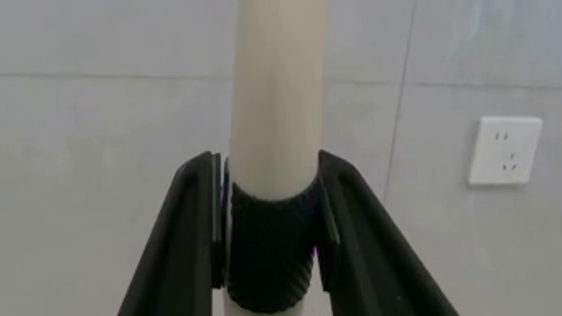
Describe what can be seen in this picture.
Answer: Two black gripper fingers reach up from the bottom of the view on either side of a pale, upright cylindrical object with a dark textured band. Behind it is a light grey tiled wall, with a white power outlet on the right.
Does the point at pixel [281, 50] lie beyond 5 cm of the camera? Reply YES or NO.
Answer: YES
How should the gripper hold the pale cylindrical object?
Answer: Squeeze it evenly from both sides.
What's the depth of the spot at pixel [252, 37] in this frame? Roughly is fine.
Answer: 10 cm
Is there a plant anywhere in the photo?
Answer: No, there is no plant in view.
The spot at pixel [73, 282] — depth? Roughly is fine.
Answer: 62 cm
